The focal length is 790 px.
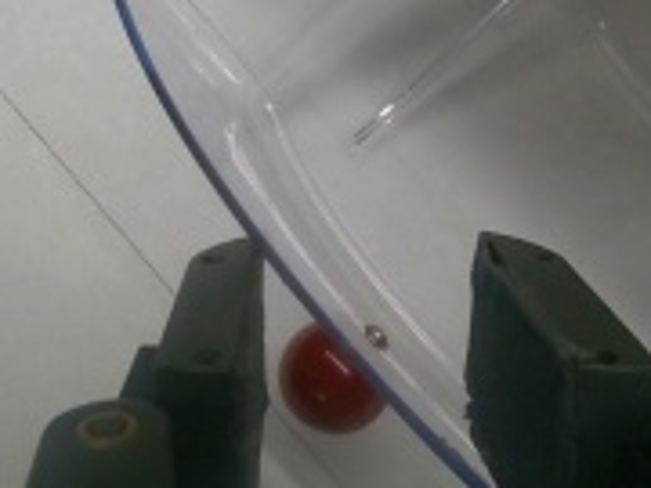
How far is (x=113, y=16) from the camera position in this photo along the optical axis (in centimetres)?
17.7

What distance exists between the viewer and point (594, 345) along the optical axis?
77 mm

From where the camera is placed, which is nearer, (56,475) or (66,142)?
(56,475)

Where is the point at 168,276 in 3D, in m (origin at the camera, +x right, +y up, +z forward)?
(-0.031, -0.007, 0.155)

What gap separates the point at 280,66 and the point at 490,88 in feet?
0.147

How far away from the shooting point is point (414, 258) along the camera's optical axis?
154 millimetres

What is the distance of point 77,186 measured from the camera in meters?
0.163

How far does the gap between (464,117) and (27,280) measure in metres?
0.095

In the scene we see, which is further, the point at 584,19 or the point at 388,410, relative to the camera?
the point at 584,19

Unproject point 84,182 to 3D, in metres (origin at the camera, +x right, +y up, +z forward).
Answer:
(-0.051, 0.013, 0.163)

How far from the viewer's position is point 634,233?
154 mm

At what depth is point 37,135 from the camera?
16.8 centimetres

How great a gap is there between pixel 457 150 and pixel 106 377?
83 mm

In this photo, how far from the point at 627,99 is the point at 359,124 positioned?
55 millimetres

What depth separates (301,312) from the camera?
0.152 m

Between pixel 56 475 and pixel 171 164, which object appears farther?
pixel 171 164

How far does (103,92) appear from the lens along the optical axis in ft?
0.560
